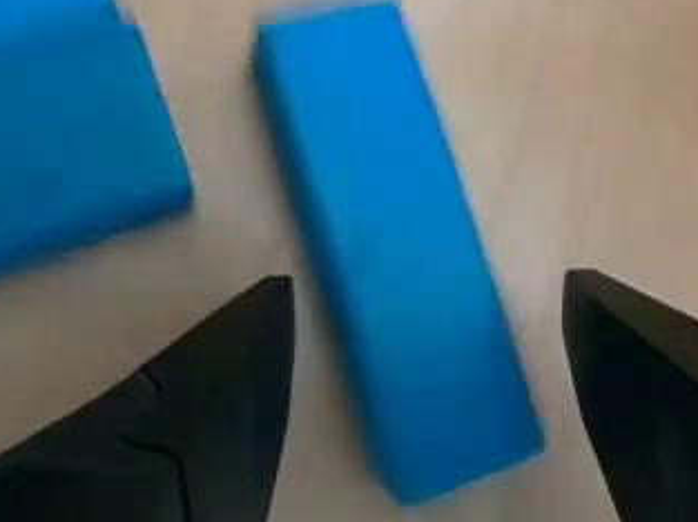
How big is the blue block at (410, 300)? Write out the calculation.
Actual span ≈ 7.4 cm
Endpoints: (317, 11), (468, 480)
Span in the image = √((468 − 317)² + (480 − 11)²) = 493 px
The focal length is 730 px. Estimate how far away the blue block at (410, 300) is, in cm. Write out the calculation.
Distance = focal length × actual span ÷ span in the image = 730 × 7.4 ÷ 493 = 11.0 cm
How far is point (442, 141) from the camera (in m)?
0.113
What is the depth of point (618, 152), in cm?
13.7
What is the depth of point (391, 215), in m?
0.110
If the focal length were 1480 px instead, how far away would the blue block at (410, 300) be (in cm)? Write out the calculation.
Distance = focal length × actual span ÷ span in the image = 1480 × 7.4 ÷ 493 = 22.2 cm
